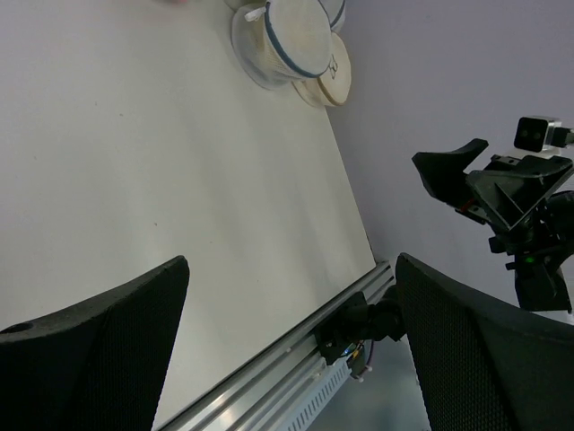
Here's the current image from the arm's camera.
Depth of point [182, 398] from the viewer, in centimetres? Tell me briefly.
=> Point [182, 398] is at a depth of 38.1 centimetres.
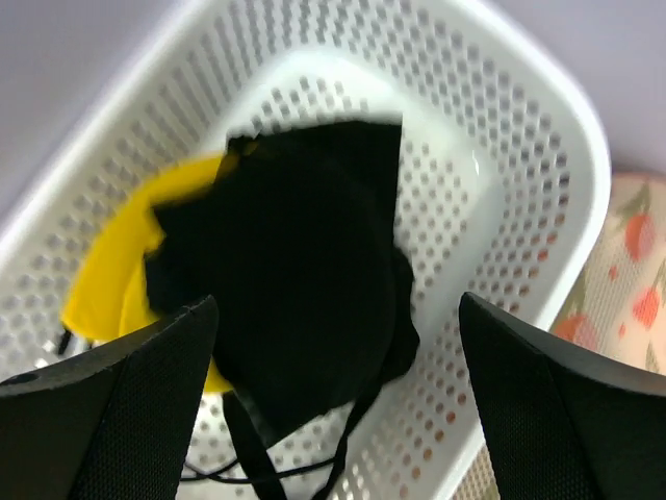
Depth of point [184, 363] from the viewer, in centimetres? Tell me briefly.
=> Point [184, 363] is at a depth of 11.8 centimetres.
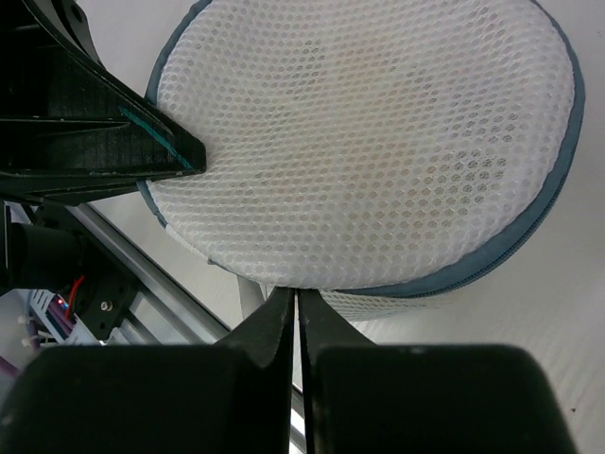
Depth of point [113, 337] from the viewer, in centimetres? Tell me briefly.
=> Point [113, 337] is at a depth of 33.5 centimetres.
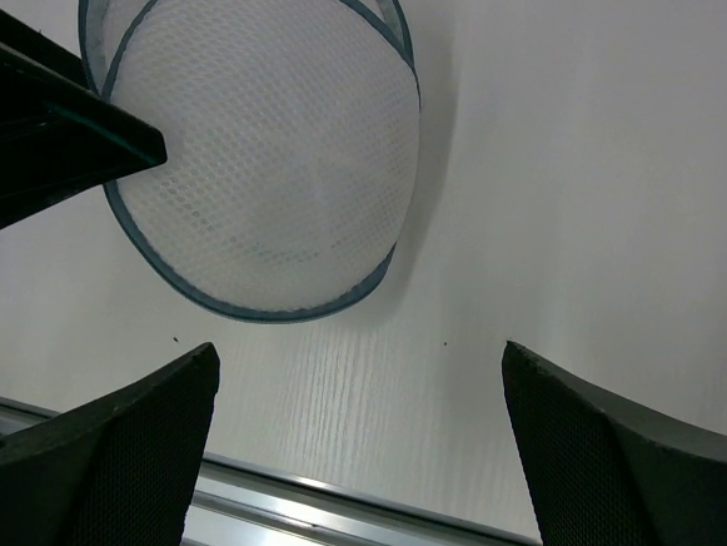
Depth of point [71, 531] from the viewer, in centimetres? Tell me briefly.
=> Point [71, 531] is at a depth of 7.4 centimetres.
